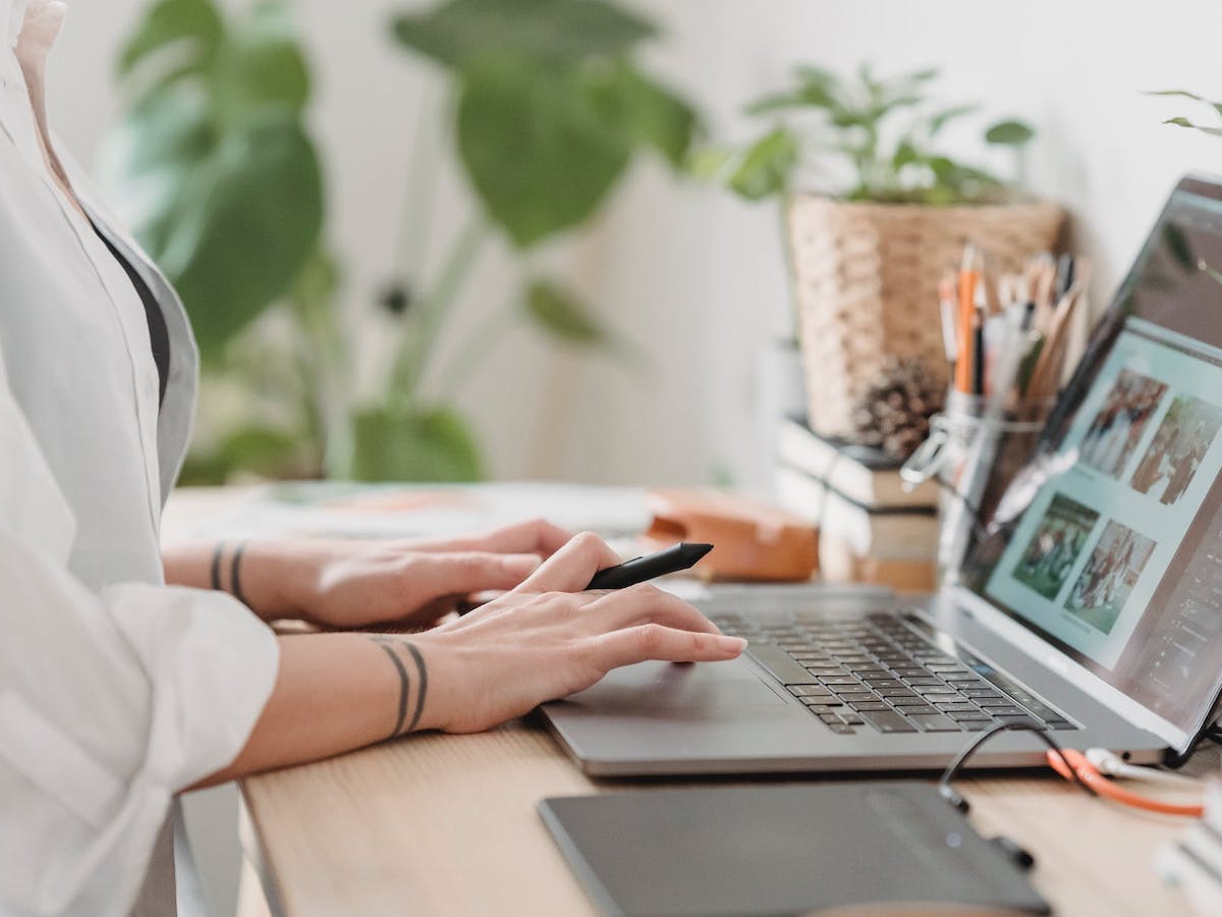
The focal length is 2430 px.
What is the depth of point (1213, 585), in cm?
99.0
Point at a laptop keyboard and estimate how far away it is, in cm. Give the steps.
Pixel: (884, 675)
Edge pixels: (715, 623), (1072, 726)
Apparent size = sqrt((1072 - 715)**2 + (726 - 623)**2) = 372 px
Real size ~ 15.8 cm
Distance = focal length * real size / apparent size = 2430 * 15.8 / 372 = 103.2 cm
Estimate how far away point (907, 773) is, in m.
0.947
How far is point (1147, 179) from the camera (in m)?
1.187
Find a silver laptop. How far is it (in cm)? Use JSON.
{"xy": [1064, 549], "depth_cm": 109.6}
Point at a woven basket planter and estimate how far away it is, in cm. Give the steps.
Pixel: (889, 287)
Edge pixels: (804, 353), (1045, 203)
Apparent size = sqrt((1045 - 804)**2 + (353 - 203)**2) = 284 px
Real size ~ 14.8 cm
Distance = focal length * real size / apparent size = 2430 * 14.8 / 284 = 126.6 cm
